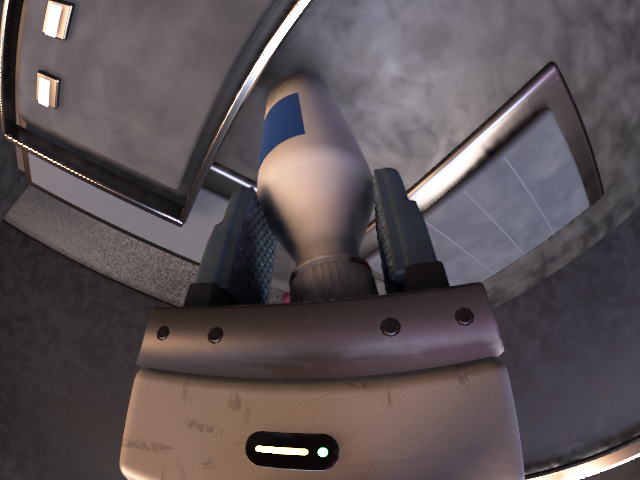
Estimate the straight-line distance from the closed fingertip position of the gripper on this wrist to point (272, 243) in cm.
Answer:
2.9

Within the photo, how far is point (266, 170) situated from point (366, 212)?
0.049 m

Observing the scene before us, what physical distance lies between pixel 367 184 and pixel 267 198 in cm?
4.5

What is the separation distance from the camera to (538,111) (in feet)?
0.704

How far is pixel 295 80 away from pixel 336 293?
0.179 m

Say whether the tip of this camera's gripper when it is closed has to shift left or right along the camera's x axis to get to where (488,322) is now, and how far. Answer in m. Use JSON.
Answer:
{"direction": "right", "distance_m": 0.039}

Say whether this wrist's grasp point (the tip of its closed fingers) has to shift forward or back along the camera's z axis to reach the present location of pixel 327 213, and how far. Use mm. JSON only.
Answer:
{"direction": "back", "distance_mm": 22}

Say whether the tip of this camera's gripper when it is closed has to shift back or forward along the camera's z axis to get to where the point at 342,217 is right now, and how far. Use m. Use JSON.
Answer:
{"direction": "back", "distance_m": 0.021}

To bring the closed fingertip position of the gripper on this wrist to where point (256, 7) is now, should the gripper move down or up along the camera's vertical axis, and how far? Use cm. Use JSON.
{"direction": "up", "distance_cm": 14.5}

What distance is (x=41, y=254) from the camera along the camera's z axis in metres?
1.037

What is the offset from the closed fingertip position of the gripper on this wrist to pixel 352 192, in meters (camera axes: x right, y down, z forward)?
(0.014, -0.005, -0.014)

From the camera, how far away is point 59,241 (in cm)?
107.0

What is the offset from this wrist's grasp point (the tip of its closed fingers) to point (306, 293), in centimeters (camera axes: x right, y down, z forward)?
(-0.4, 3.1, -4.1)

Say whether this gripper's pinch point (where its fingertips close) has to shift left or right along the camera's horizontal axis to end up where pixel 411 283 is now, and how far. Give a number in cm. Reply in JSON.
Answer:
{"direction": "right", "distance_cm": 2.5}

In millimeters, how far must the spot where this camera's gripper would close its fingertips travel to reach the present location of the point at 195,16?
171

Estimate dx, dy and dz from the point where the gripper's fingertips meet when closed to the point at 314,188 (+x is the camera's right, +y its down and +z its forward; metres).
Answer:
(-0.002, -0.006, -0.019)

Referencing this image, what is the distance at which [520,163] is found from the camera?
0.250 m

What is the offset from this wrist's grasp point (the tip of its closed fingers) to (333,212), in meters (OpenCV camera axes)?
(0.005, 0.004, -0.021)

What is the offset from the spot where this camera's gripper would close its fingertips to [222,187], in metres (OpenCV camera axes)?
(-0.110, -0.045, 0.174)

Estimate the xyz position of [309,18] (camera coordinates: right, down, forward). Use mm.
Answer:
(-8, -178, 181)
